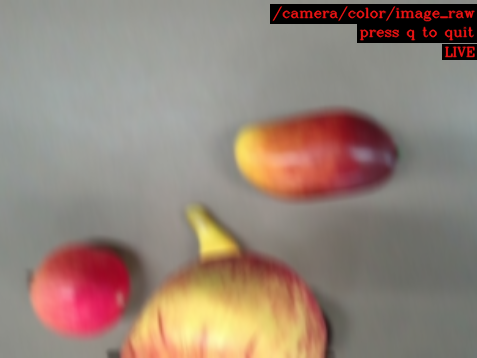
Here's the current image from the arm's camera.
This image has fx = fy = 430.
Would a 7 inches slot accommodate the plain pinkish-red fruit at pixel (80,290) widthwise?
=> Yes
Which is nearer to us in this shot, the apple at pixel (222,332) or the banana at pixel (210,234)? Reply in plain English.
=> the apple
